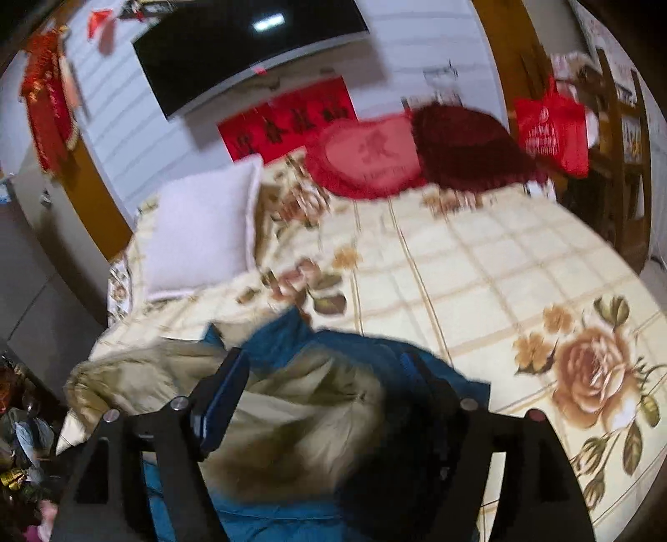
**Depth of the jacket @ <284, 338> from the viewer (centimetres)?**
33.2

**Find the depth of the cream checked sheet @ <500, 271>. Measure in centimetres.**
33.3

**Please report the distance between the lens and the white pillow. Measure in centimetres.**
63.0

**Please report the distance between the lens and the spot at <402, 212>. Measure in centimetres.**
63.6

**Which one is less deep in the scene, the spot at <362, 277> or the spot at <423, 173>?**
spot at <362, 277>

